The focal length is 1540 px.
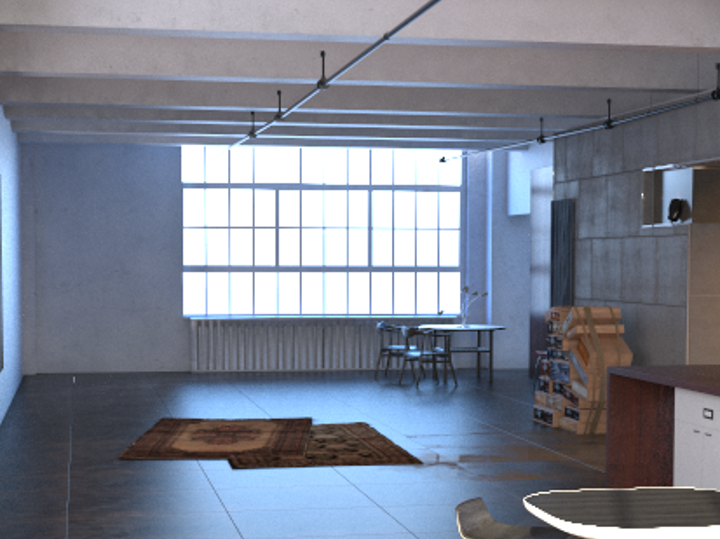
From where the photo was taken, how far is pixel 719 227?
586 inches

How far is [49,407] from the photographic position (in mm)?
18636

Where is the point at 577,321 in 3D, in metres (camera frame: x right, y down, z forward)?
(2.25, 0.54, 15.89)

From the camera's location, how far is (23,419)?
678 inches

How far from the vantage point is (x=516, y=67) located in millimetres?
14987

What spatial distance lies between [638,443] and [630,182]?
5.11m

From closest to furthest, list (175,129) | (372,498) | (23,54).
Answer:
(372,498), (23,54), (175,129)

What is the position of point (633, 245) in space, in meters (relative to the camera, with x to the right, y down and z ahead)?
(2.90, -0.26, 16.32)

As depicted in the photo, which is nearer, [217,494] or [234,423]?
[217,494]

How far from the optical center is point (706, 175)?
15073mm

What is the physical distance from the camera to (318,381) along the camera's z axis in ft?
74.2

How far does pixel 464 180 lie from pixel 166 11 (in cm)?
1434

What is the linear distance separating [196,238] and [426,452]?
442 inches

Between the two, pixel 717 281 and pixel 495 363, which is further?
pixel 495 363

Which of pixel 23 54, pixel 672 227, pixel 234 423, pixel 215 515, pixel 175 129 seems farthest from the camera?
pixel 175 129

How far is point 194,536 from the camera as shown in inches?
390

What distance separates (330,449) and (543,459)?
79.6 inches

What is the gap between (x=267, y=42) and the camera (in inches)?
573

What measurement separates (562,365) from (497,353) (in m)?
8.82

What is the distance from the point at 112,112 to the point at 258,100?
240cm

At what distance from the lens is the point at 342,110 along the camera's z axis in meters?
17.7

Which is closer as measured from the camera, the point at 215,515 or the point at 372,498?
the point at 215,515

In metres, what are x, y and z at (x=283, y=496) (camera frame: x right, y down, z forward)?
(-0.58, 1.71, 11.59)
